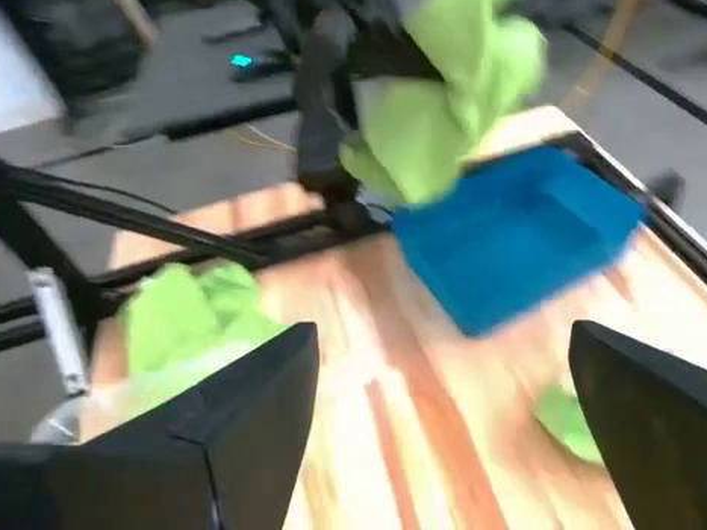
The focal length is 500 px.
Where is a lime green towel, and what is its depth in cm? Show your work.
Pixel: (194, 315)
Edges: (126, 325), (259, 297)
Span in the image = √((259 − 126)² + (325 − 297)²) = 136 px
True span ≈ 16.3 cm
Depth = focal length × true span ÷ span in the image = 500 × 16.3 ÷ 136 = 59.9 cm
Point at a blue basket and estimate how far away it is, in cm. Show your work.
Pixel: (532, 224)
Edges: (423, 281), (605, 182)
Span in the image = √((605 − 423)² + (281 − 182)²) = 207 px
True span ≈ 26.0 cm
Depth = focal length × true span ÷ span in the image = 500 × 26.0 ÷ 207 = 62.8 cm
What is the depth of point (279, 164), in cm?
239.1
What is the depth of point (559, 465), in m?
0.46
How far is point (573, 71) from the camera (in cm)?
269.9
